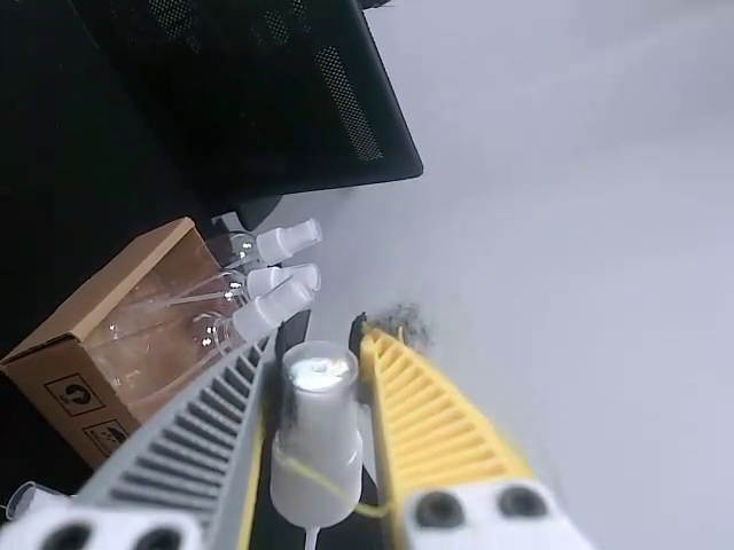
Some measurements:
sensor-to-point column 134, row 67 distance: 60 cm
more distant of point column 168, row 191 / point column 112, row 203: Point column 168, row 191
3D dist point column 221, row 338 to point column 663, row 190: 95 cm
proximity winner point column 688, row 307 vs point column 221, row 338: Point column 221, row 338
point column 134, row 67 to point column 168, row 191 dist: 22 cm
